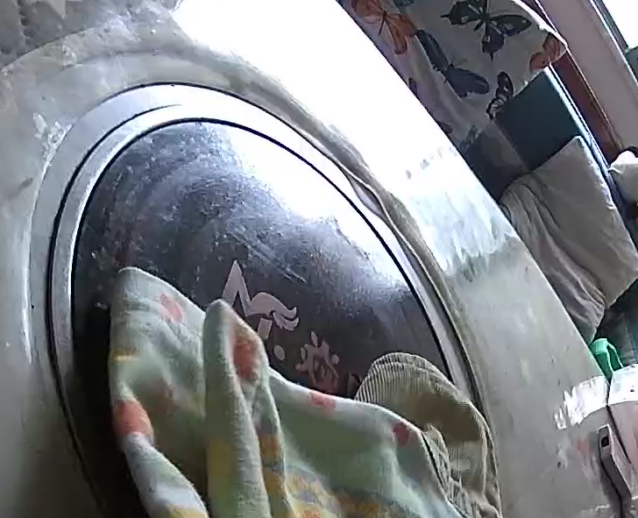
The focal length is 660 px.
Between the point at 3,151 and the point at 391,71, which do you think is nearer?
the point at 3,151

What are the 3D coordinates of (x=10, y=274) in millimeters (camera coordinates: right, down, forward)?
(-80, 1, 157)

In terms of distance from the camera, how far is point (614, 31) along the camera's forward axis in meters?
2.590

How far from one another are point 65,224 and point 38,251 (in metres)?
0.015

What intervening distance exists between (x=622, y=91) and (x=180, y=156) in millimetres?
2865

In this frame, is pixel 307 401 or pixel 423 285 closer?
pixel 307 401

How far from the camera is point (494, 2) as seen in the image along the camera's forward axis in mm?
1736

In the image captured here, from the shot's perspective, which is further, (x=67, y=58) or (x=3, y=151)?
(x=67, y=58)

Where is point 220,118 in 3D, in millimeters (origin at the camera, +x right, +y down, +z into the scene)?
(-41, -61, 275)

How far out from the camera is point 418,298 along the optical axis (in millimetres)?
352

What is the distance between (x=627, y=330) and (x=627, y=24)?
1.374 meters

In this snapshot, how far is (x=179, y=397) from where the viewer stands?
158 millimetres

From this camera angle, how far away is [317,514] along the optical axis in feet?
0.565

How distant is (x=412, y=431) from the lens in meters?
0.213

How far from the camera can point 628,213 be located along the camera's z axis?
7.282 feet

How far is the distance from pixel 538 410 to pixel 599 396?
24.9 centimetres

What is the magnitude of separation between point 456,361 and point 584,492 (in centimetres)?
21.6

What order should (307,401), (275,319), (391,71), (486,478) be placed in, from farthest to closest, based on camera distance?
(391,71) > (486,478) > (275,319) > (307,401)

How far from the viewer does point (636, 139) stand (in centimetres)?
274.5

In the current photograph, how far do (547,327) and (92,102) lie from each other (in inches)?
17.92

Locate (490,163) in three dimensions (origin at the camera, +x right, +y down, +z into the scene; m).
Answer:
(0.553, -0.325, 2.068)

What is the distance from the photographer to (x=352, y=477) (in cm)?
19.4

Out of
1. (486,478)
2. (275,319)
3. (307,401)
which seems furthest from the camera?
(486,478)
